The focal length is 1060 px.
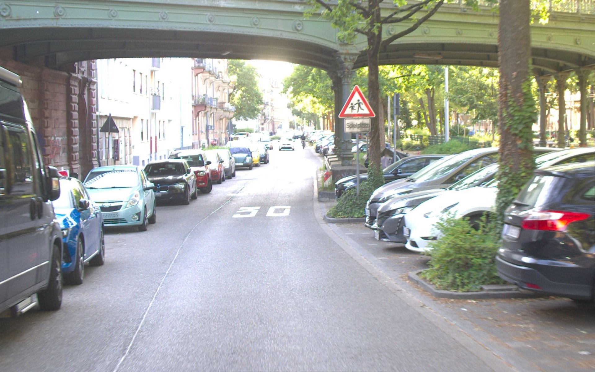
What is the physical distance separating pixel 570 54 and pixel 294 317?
37832 millimetres

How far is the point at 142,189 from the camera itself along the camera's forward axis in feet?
79.9

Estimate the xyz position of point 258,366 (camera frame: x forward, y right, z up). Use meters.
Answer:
(8.24, -0.29, -1.42)

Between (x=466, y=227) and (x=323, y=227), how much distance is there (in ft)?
35.2

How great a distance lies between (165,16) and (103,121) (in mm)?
14216

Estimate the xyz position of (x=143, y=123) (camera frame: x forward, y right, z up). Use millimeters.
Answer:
(61550, -8814, 3398)

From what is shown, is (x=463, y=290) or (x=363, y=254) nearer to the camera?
(x=463, y=290)

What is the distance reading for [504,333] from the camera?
9.34m

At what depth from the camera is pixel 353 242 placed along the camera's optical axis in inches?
747

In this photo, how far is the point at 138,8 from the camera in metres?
30.4

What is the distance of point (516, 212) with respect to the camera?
34.5 ft

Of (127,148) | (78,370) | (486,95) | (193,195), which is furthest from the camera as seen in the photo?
(486,95)

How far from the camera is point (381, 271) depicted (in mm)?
14545

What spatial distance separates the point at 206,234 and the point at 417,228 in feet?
26.9

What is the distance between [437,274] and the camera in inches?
490

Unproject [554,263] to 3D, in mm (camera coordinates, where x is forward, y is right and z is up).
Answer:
(9561, 2334, -730)

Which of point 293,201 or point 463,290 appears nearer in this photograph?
point 463,290

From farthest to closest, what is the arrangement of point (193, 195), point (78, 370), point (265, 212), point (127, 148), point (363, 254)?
point (127, 148), point (193, 195), point (265, 212), point (363, 254), point (78, 370)

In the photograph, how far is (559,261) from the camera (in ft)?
31.0

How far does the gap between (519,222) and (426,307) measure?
150cm

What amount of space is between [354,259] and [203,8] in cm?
1708

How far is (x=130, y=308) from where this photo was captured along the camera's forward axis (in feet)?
38.1

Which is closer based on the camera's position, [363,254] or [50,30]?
[363,254]
